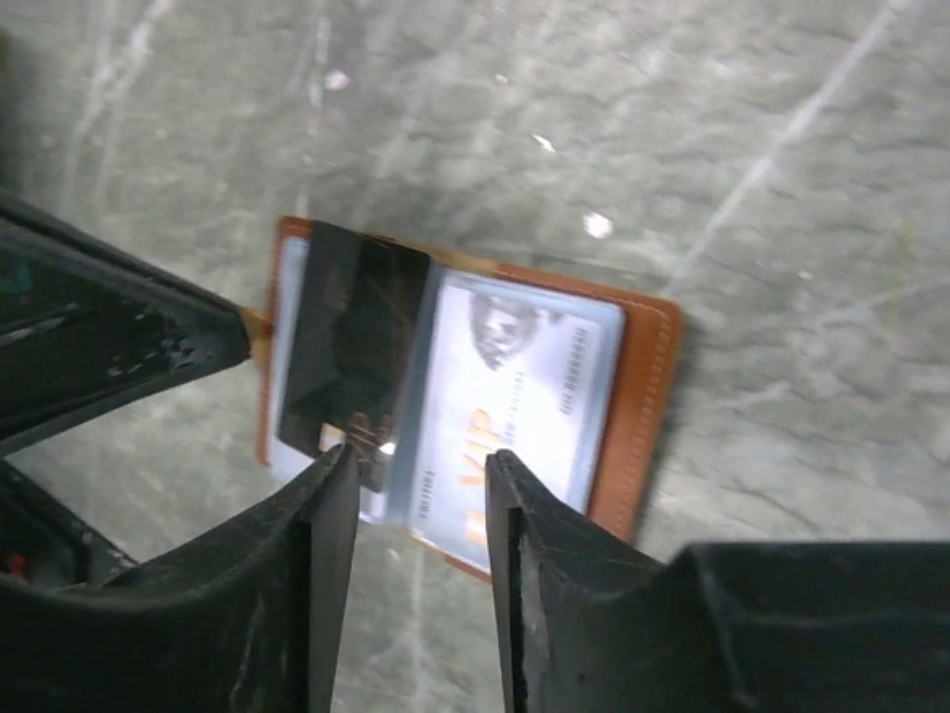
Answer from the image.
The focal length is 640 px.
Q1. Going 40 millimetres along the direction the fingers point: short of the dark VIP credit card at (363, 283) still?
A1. Yep.

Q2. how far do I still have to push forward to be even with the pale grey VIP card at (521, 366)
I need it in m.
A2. Approx. 0.041 metres.

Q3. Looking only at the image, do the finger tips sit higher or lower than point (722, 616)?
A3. The finger tips are higher in the image.

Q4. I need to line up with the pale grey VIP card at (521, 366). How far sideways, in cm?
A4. My estimate is 2.5 centimetres to the right.

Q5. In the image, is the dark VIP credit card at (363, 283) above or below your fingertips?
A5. The dark VIP credit card at (363, 283) appears above the fingertips in the image.

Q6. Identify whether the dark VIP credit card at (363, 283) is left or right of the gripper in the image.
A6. Left.

